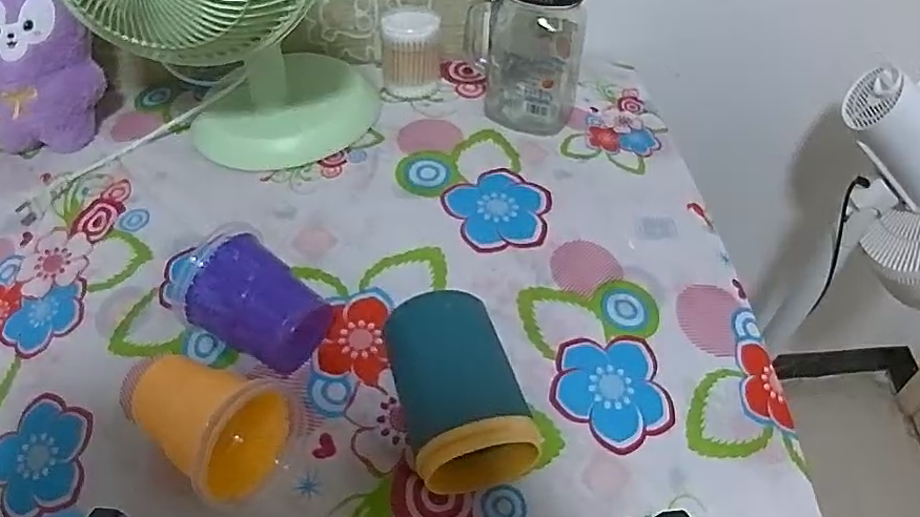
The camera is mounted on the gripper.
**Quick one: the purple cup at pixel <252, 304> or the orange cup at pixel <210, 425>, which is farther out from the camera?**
The purple cup.

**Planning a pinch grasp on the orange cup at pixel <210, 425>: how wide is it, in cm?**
9.1 centimetres.

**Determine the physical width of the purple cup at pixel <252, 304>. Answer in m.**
0.061 metres.

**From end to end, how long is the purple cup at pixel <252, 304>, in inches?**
3.5 inches.

